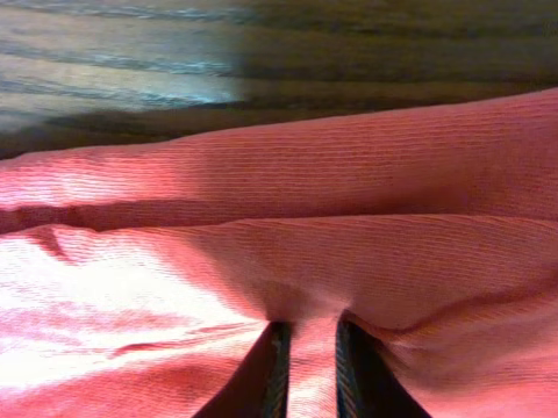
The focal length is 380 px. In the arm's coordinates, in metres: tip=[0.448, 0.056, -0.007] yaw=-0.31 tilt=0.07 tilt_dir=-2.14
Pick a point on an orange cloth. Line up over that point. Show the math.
Orange cloth: at (477, 222)
Spot straight below the gripper: (314, 345)
Error right in the picture ≈ 0.032 m
Error up in the picture ≈ 0.039 m
Picture right, in the arm's axes = (cos(yaw), sin(yaw)) = (cos(-0.31), sin(-0.31)) = (0.952, -0.305)
Picture up, in the arm's axes = (-sin(yaw), cos(yaw)) = (0.305, 0.952)
Move = error right × picture right + error up × picture up = 0.032 × (0.952, -0.305) + 0.039 × (0.305, 0.952) = (0.042, 0.027) m
Goal = tip + move = (0.448, 0.056) + (0.042, 0.027) = (0.490, 0.083) m
Distance to move = √(0.042² + 0.027²) = 0.050 m
Lined up before the move (within 0.02 m)? 0.050 ≥ 0.02, so no
